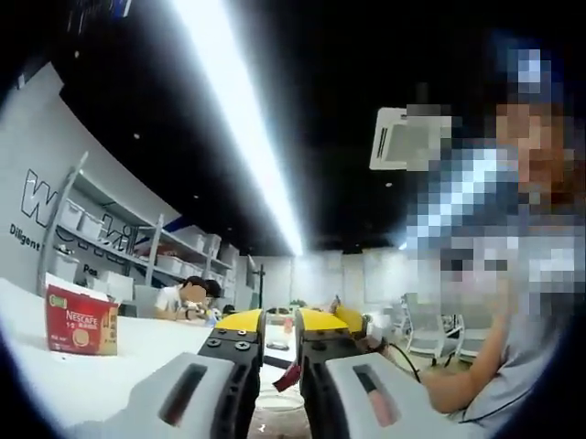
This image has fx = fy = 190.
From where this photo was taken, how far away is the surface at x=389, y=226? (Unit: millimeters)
Somewhere near 3928 mm.

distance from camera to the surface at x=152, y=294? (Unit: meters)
Its depth is about 1.442 m.

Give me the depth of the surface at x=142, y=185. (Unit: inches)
Around 100.4 in.

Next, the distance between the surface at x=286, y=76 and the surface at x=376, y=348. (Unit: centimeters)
Looks like 192.6 cm.

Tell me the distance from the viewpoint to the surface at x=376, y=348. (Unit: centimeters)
Looks like 21.5 cm.

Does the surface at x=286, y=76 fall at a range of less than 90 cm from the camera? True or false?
False

